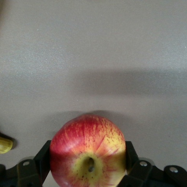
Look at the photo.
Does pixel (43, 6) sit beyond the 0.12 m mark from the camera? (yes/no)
Yes.
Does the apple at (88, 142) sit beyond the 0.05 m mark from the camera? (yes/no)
Yes.
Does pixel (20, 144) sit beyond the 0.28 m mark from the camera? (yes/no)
No.
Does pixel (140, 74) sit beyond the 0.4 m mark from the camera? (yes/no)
No.
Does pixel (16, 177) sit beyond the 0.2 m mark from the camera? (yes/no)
No.
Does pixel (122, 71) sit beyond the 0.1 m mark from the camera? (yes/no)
Yes.
